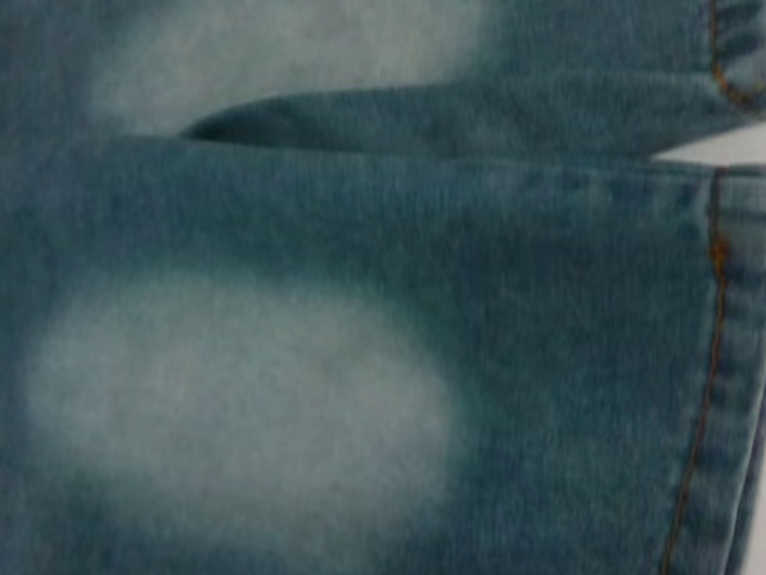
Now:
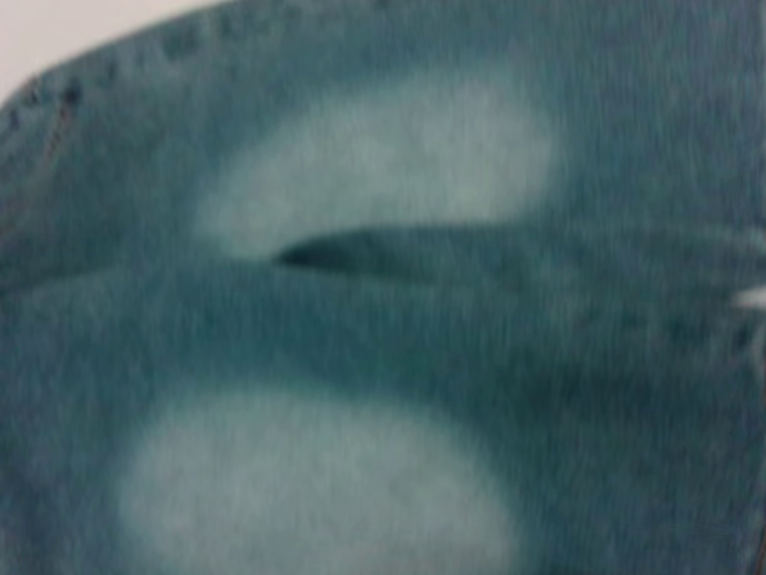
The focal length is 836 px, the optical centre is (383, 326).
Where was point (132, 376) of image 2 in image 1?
[32, 276]
